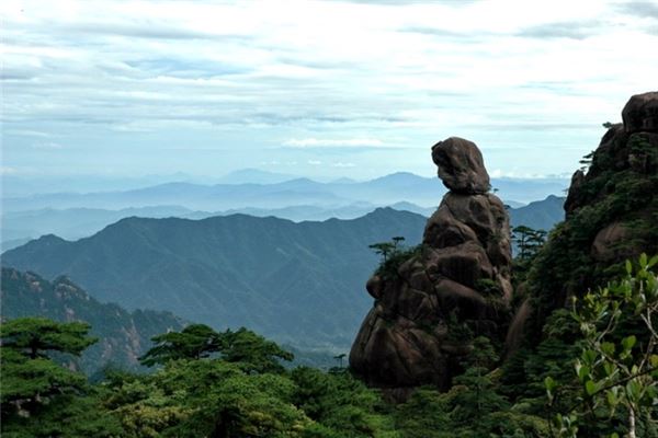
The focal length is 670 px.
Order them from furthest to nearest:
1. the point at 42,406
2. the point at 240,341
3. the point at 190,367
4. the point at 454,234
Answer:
1. the point at 454,234
2. the point at 240,341
3. the point at 190,367
4. the point at 42,406

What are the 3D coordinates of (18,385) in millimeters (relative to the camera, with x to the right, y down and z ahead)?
(-9746, 5242, 21016)

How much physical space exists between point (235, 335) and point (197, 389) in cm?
1164

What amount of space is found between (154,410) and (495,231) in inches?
1344

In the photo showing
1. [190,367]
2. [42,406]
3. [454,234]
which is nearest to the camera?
[42,406]

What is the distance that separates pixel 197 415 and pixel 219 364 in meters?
5.64

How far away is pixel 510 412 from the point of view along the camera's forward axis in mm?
28672

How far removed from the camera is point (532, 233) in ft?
188

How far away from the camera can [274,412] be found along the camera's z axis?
23.7 m

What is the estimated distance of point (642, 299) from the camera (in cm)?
539

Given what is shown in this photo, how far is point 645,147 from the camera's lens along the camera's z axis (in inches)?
1532

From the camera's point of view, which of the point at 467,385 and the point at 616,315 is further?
the point at 467,385

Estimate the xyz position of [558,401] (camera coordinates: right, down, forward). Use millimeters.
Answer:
(8878, 7056, 25906)

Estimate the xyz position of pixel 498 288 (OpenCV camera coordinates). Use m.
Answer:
(12.62, 5.19, 49.94)

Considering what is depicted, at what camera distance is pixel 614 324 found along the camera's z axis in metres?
5.55

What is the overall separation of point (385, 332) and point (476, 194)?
14171 mm

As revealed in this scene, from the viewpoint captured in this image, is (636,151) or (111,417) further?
(636,151)

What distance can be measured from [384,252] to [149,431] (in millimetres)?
31496

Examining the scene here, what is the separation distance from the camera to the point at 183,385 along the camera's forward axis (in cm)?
2889

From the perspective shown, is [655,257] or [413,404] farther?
[413,404]

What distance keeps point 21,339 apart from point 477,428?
738 inches

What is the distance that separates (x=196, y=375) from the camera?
28625mm

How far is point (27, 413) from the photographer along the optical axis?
2227cm
